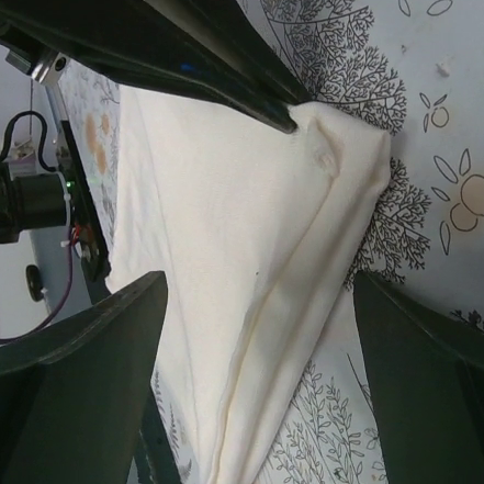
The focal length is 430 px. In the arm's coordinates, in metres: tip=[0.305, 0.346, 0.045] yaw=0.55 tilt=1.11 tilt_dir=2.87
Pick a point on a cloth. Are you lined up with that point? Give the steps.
Cloth: at (252, 214)
Going straight down, the gripper lands at: (304, 271)
Offset right in the picture ≈ -0.041 m
Offset up in the picture ≈ 0.017 m
Picture right, in the arm's axes = (cos(yaw), sin(yaw)) = (cos(0.55), sin(0.55)) = (0.853, 0.523)
Picture up, in the arm's axes = (-sin(yaw), cos(yaw)) = (-0.523, 0.853)
Move = offset right * picture right + offset up * picture up = -0.041 * (0.853, 0.523) + 0.017 * (-0.523, 0.853) = (-0.044, -0.007) m
Target = tip + move = (0.305, 0.346) + (-0.044, -0.007) = (0.261, 0.339) m
Length of the move = sqrt((-0.044)^2 + (-0.007)^2) = 0.045 m
Lined up (within 0.02 m)? 0.045 >= 0.02, so no
